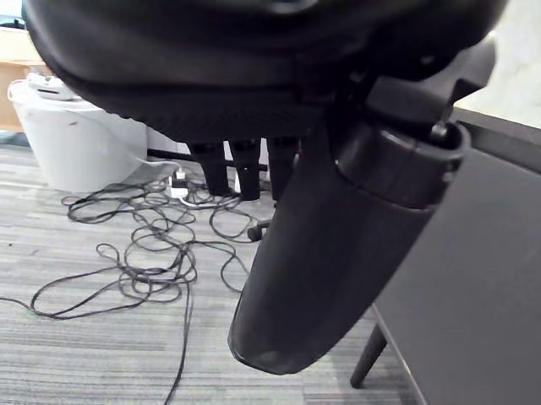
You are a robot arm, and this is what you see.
1. Of the surface at (280, 284) and the surface at (143, 260), is the latter farther from the camera? True or false?
true
2. Of the surface at (442, 353) and the surface at (17, 159), is the latter farther from the camera? True or false?
true
3. Of the surface at (4, 164) and the surface at (73, 215), is the latter farther from the camera? True or false?
false
4. Checking: how far is the surface at (521, 272) from my camera right now? (in cm)
27.6 cm
5. distance from the surface at (442, 353) to the surface at (4, 164)? (in cm)
207.2 cm
6. What distance is there between the surface at (143, 260) and the surface at (17, 159)? (in cm)
119.8 cm
